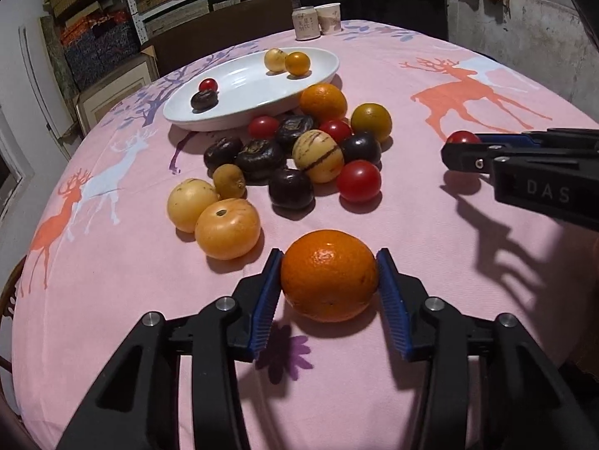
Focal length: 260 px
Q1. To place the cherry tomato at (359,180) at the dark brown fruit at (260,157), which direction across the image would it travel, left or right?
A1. left

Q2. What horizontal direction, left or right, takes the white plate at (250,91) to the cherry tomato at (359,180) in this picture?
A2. right

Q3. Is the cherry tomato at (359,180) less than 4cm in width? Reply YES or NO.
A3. YES

